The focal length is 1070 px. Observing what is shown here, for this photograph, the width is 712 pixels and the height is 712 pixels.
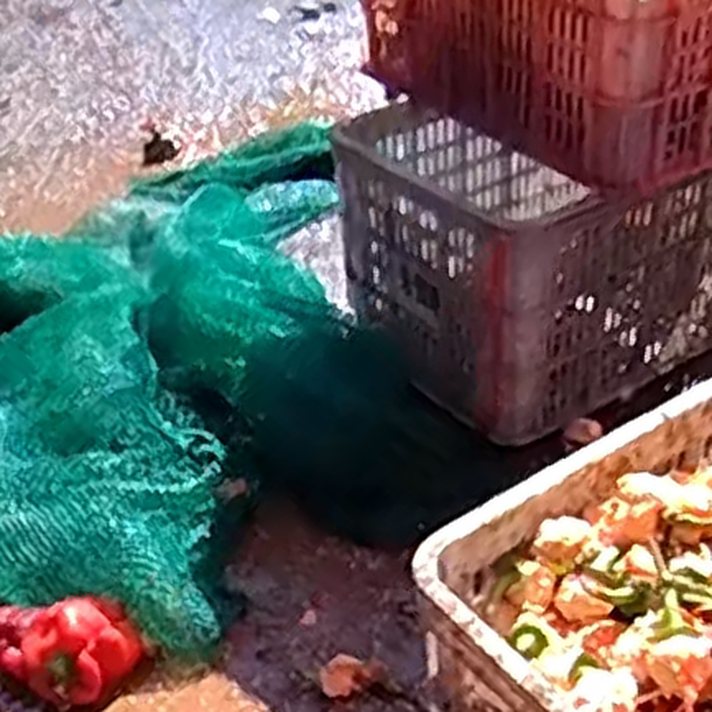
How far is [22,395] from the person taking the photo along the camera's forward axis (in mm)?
1177

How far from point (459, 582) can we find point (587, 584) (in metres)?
0.09

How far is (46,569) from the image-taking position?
1035 mm

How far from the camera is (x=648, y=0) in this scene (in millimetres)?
995

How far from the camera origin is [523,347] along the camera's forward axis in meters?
1.17

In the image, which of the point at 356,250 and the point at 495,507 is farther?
the point at 356,250

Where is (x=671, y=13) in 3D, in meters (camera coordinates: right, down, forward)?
(0.296, -0.319, 1.008)

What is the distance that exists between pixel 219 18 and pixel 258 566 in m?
1.90

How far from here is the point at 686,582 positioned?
0.68 m

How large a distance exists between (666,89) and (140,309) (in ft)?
2.01

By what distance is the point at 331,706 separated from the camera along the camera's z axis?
95.1 centimetres

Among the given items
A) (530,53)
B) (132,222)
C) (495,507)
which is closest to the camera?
(495,507)

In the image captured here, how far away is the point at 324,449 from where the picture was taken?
1.13m

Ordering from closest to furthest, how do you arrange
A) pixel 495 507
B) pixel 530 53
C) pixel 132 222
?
pixel 495 507 → pixel 530 53 → pixel 132 222

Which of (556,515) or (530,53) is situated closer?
(556,515)

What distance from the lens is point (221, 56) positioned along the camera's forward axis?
2432 mm

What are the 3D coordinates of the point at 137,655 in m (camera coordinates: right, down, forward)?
(-0.205, 0.282, 1.005)

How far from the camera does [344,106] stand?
7.143 ft

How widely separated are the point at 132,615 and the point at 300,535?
0.662 feet

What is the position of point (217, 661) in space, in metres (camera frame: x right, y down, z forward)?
(-0.129, 0.287, 1.000)

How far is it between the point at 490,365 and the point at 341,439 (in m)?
0.19

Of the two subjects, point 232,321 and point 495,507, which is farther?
point 232,321

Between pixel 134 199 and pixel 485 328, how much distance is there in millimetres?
847
